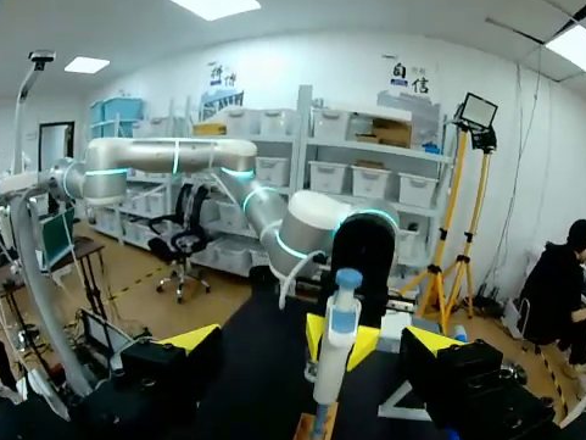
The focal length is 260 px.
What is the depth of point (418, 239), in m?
2.29
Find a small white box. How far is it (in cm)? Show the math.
Location: (325, 173)
Opposite edges: (310, 175), (343, 179)
Apparent size = √((343 − 310)² + (179 − 175)²) = 33 px
True size ≈ 24.9 cm
Depth = focal length × true size ÷ apparent size = 260 × 24.9 ÷ 33 = 196.2 cm
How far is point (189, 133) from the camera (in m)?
2.19
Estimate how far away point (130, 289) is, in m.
1.98
